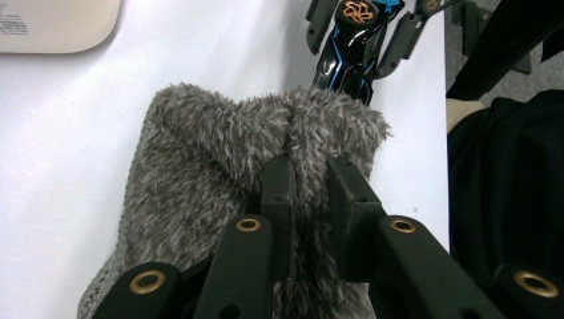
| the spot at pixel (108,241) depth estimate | 15.6 cm |
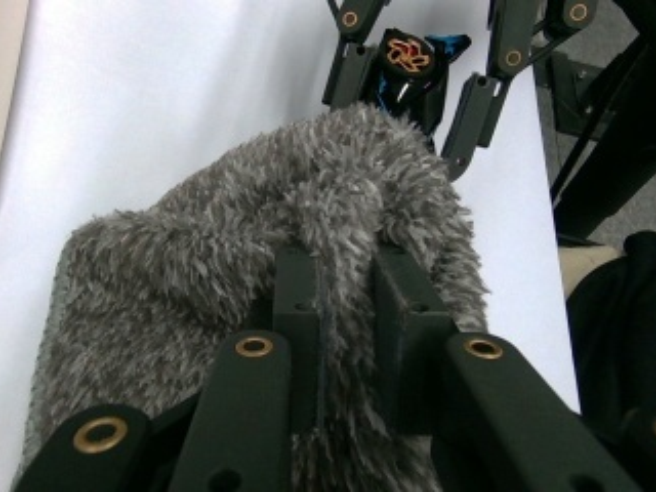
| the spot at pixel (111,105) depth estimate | 20.6 cm |
